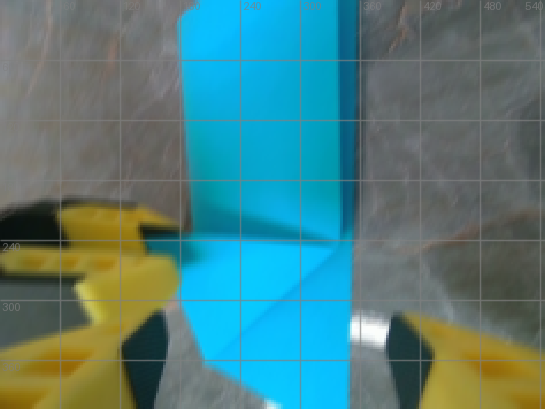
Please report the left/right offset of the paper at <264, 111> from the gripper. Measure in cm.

0.5 to the left

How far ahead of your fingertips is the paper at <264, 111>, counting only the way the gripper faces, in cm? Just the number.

7.2

